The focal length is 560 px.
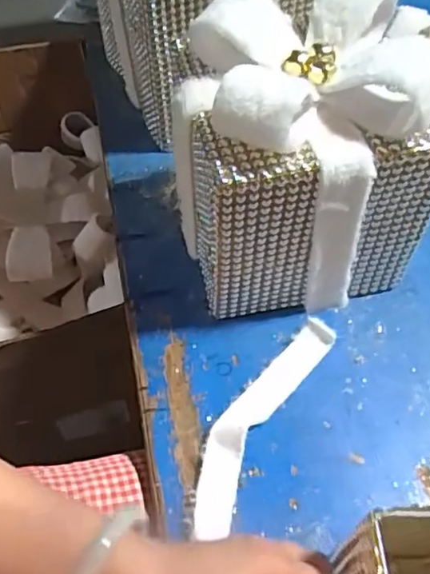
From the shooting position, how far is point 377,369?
1.858ft

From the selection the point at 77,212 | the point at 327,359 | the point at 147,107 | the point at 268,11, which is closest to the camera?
the point at 268,11

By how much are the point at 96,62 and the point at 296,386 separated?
876 mm

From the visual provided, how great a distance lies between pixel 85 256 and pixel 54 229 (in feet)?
0.299

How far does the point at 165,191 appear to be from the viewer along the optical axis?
0.695 m

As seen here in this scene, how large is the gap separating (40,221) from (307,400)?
28.24 inches

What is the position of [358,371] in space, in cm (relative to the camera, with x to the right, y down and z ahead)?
(13.5, 7.8, 56.1)

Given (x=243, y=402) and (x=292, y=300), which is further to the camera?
(x=292, y=300)

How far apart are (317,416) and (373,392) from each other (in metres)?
0.061

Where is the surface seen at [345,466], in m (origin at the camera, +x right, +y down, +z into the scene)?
(0.111, 0.152, 0.516)

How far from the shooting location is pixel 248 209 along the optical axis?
0.449m

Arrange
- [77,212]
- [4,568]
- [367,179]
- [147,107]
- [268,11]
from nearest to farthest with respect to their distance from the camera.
1. [4,568]
2. [367,179]
3. [268,11]
4. [147,107]
5. [77,212]

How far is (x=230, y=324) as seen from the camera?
23.16 inches

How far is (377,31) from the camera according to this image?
0.532 m

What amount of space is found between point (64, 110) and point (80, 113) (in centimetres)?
4.1

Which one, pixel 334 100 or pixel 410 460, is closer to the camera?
pixel 334 100

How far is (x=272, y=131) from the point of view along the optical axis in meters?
0.407

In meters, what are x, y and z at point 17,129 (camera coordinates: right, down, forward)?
(-0.482, -0.385, 1.314)

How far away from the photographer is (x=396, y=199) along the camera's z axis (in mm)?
494

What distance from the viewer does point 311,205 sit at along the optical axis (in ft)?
1.524

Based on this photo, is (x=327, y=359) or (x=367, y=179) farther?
(x=327, y=359)

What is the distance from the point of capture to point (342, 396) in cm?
54.7

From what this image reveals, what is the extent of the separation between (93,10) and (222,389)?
0.736 metres
